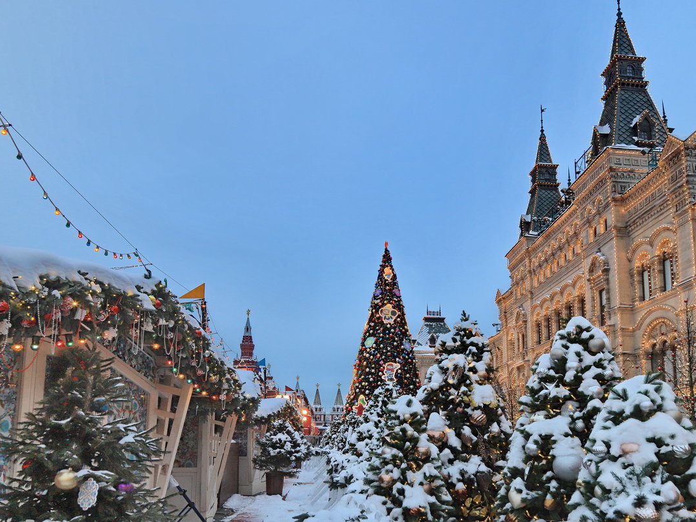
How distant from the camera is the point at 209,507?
43.7ft

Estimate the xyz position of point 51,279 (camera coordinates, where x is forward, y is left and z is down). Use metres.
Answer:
(6.01, 2.90, 0.18)

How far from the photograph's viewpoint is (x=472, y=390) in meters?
8.43

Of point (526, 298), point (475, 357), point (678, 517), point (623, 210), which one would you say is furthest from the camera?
point (526, 298)

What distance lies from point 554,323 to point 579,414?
33123 millimetres

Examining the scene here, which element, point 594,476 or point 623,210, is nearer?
point 594,476

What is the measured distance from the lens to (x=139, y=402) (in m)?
9.12

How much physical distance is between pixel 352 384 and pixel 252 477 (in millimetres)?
6420

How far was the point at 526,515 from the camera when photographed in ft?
16.1

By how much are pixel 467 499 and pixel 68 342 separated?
5251mm

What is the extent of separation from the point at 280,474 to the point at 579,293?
19.2 m

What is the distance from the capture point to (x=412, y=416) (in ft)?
26.6

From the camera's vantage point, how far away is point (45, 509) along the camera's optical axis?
15.9ft

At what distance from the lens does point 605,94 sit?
32.9 metres

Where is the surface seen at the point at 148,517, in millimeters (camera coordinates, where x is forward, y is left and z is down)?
(4975, 1622, 2086)

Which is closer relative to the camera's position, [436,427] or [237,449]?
[436,427]

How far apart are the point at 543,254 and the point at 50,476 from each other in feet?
121

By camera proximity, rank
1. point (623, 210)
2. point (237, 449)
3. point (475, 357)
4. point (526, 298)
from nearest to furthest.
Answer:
point (475, 357) → point (237, 449) → point (623, 210) → point (526, 298)

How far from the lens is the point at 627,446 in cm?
381

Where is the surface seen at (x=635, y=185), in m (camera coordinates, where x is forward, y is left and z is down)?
(26.75, -12.66, -3.32)

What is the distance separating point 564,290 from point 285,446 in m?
20.3

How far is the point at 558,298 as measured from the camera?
35.4m

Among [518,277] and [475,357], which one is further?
[518,277]
